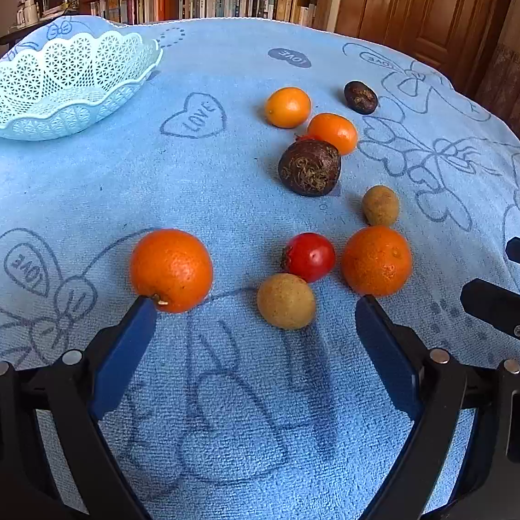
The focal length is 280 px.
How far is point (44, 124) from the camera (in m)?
0.156
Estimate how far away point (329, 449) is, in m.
0.090
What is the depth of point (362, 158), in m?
0.230
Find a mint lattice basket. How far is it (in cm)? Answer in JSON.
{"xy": [49, 124], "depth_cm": 16.0}
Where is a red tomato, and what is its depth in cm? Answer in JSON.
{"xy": [310, 256], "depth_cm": 13.6}
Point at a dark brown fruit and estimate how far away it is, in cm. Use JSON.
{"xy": [310, 168], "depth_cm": 17.5}
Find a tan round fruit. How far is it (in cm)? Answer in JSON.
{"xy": [287, 301], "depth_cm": 11.7}
